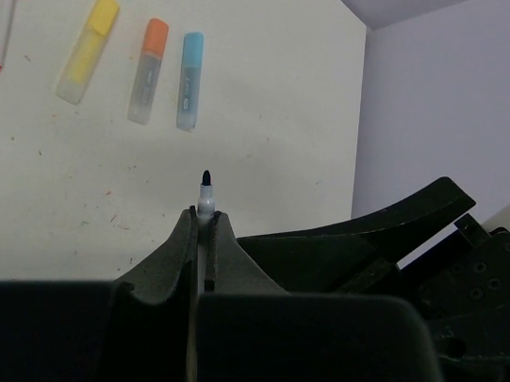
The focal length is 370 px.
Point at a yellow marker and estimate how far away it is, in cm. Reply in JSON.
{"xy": [86, 55], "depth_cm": 36.4}
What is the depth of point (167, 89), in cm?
44.0
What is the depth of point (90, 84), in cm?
37.7
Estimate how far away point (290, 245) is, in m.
0.180
